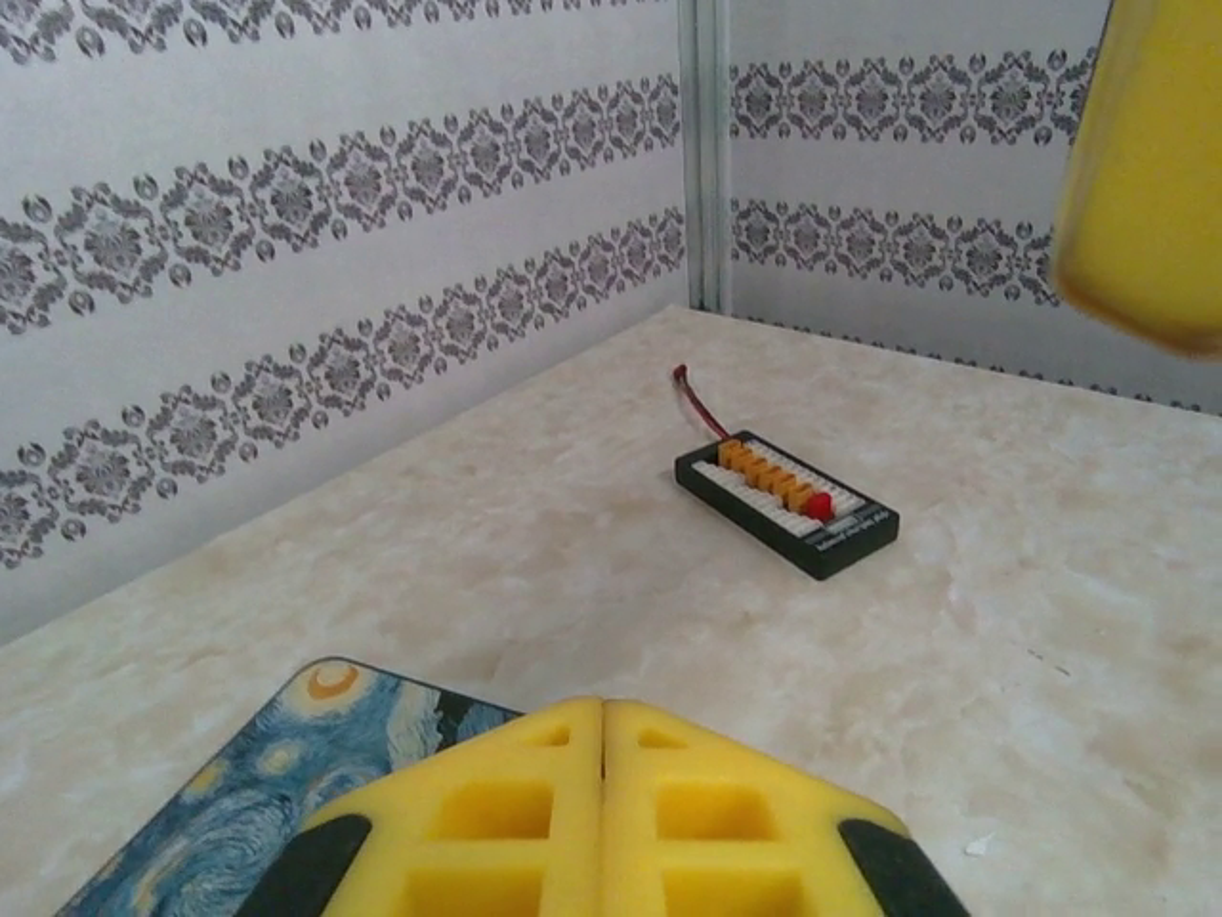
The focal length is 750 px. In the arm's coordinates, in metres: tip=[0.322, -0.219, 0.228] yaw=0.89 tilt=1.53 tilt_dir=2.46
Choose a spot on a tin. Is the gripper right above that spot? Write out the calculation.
Tin: pixel (231, 805)
Where the gripper would land: below the image
Gap right in the image ≈ -0.139 m
Gap up in the image ≈ 0.101 m
Image right, in the arm's axes = (cos(yaw), sin(yaw)) = (cos(0.89), sin(0.89)) = (0.629, 0.777)
Image up, in the arm's axes = (-sin(yaw), cos(yaw)) = (-0.777, 0.629)
Move = gap right × image right + gap up × image up = -0.139 × (0.629, 0.777) + 0.101 × (-0.777, 0.629) = (-0.166, -0.044) m
Goal = tip + move = (0.322, -0.219) + (-0.166, -0.044) = (0.156, -0.263) m
Distance to move = √((-0.166)² + (-0.044)²) = 0.172 m
Lined up (within 0.02 m)? 0.172 ≥ 0.02, so no
